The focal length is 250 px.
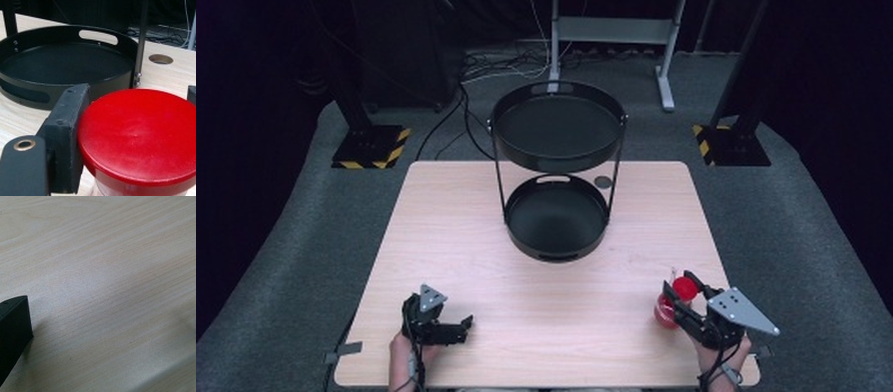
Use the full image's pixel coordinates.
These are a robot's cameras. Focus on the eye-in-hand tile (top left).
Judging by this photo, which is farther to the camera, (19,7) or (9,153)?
(19,7)

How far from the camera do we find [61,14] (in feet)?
6.129

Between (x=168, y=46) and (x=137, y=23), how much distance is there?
1879 mm

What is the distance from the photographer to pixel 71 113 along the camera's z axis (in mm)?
79

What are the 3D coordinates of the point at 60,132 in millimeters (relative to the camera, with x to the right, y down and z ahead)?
(-11, 10, 71)

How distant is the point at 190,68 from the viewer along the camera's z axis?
0.456 meters

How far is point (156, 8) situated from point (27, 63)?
1.989 m

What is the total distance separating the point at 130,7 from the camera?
2.167 meters

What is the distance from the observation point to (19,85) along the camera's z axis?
0.329 metres

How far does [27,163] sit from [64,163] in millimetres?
14

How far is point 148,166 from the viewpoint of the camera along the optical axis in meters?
0.065

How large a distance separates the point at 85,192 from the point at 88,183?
0.011 m

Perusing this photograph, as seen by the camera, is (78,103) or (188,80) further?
(188,80)

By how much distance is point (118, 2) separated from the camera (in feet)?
6.364

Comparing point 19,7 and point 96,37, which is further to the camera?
point 19,7

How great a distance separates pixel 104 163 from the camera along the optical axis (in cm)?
6.6

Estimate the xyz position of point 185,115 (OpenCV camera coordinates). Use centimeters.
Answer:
(3.0, 0.6, 8.2)
